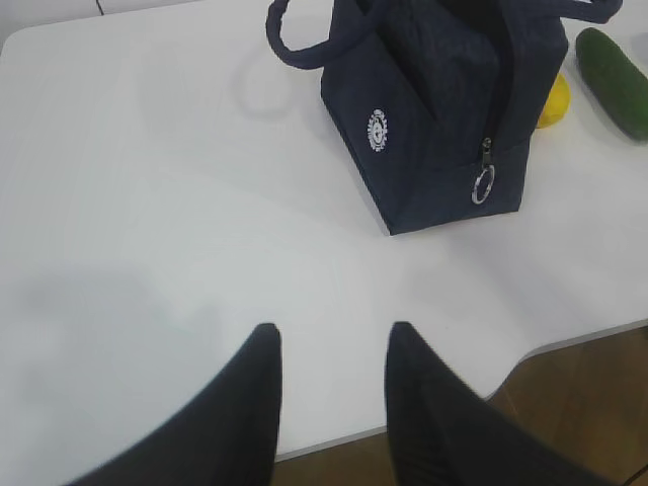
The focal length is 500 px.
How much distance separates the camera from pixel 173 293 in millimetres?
422

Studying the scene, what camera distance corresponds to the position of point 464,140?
0.369m

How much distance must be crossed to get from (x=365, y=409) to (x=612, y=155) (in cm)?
36.0

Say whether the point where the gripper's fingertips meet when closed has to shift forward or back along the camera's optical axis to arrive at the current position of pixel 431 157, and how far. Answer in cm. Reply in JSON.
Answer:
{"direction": "forward", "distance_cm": 25.1}

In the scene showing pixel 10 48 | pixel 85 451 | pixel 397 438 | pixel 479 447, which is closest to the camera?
pixel 479 447

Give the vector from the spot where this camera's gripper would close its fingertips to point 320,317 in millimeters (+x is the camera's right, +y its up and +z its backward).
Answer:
(-5, -42, -283)

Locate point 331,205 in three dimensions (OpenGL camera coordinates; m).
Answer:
(0.007, 0.020, -0.475)

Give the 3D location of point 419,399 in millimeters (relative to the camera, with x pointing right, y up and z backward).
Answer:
(16, -29, -84)

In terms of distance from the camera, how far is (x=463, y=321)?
39.6 centimetres

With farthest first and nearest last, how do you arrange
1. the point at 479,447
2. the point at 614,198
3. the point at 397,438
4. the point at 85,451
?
the point at 614,198 → the point at 85,451 → the point at 397,438 → the point at 479,447

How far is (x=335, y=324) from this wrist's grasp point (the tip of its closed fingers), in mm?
283

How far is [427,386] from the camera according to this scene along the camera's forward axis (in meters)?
0.087

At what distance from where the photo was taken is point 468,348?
382 millimetres

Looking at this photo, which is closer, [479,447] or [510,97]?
[479,447]

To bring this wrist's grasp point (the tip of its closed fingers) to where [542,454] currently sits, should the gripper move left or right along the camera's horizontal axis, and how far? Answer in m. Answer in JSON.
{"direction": "right", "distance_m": 0.027}

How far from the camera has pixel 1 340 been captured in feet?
1.318

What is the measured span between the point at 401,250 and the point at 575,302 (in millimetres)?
144

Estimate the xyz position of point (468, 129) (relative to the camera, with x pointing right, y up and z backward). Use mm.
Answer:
(105, 71, -364)

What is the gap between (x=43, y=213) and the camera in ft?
1.567

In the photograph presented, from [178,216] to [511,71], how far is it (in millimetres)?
310

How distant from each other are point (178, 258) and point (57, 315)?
10.5cm

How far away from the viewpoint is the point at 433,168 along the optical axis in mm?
380

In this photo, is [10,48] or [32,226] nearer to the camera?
[32,226]

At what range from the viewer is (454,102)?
1.136ft

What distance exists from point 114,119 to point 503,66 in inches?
16.33

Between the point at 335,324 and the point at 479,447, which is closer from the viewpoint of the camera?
the point at 479,447

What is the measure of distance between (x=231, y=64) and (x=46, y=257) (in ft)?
1.021
